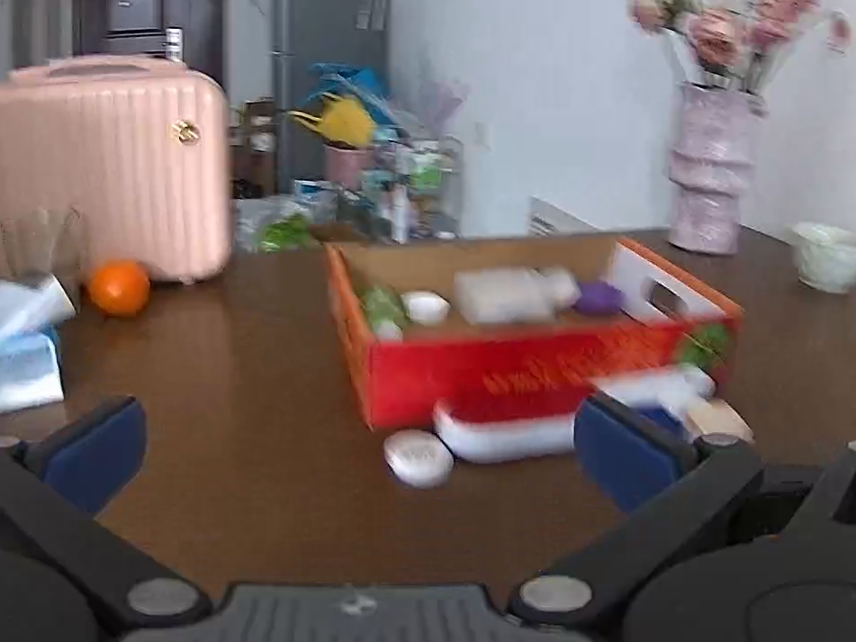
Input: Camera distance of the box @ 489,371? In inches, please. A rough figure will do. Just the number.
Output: 19
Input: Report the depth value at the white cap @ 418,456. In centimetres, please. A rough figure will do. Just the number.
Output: 43
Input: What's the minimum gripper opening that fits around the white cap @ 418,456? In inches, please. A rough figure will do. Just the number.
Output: 2
